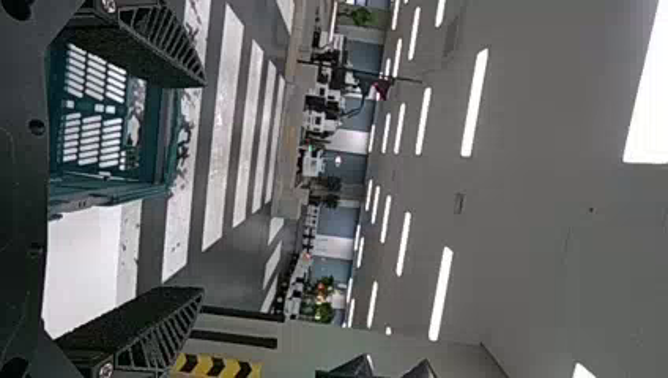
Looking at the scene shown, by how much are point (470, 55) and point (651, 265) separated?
3604mm

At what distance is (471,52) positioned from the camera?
4505mm

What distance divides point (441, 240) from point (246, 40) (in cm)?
346.7

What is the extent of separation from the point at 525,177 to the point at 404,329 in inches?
153.91

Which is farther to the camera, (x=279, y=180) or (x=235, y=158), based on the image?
(x=279, y=180)

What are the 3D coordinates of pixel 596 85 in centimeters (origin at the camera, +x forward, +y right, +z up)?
(217.0, 168.2, 65.4)

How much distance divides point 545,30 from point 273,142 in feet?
13.96

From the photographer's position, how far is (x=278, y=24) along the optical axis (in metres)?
5.01

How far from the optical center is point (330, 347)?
110.46 inches

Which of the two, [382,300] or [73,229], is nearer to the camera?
[73,229]

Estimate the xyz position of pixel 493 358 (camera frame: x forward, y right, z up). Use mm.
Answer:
(2907, 1370, -1470)

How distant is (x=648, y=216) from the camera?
1.68 m

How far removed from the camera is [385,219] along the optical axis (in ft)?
29.71

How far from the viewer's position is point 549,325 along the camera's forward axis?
7.534ft

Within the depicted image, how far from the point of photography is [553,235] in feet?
7.78

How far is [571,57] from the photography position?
246.3 cm

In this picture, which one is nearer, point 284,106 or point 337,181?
point 284,106

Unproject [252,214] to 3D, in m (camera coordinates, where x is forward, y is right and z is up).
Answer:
(5.162, -1.227, -0.417)

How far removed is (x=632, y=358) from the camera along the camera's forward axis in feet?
5.48

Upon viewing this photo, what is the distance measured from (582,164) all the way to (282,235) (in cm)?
766.4

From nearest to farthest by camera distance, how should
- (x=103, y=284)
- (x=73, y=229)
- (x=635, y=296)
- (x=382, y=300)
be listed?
(x=73, y=229) → (x=103, y=284) → (x=635, y=296) → (x=382, y=300)

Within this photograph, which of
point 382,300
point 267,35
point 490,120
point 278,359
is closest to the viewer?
point 278,359

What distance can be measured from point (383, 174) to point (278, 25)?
19.925 feet
